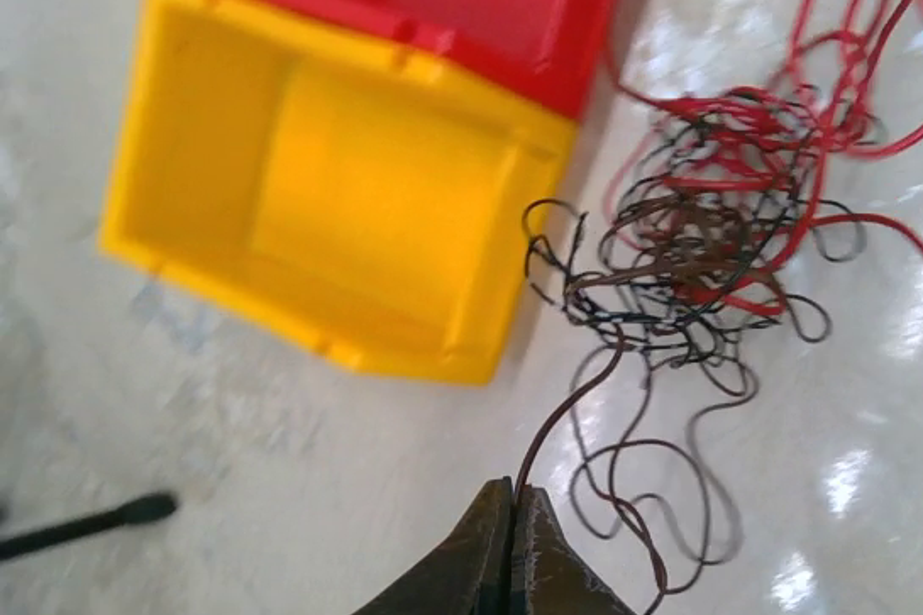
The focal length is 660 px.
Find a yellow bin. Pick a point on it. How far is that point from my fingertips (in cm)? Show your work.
Where the fingertips would meet: pixel (516, 490), depth ≈ 14.8 cm
Yellow bin: pixel (329, 180), depth ≈ 33.7 cm
Forward = object depth - fingertip depth = 33.7 - 14.8 = 18.9 cm
Right of the fingertips ≈ -10.6 cm
Down from the fingertips ≈ -12.7 cm
Straight-line distance = √(forward² + right² + down²) = √(18.9² + (-10.6)² + (-12.7)²) = 25.1 cm
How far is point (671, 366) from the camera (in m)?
0.303
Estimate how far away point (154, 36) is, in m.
0.266
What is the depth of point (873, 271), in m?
0.273
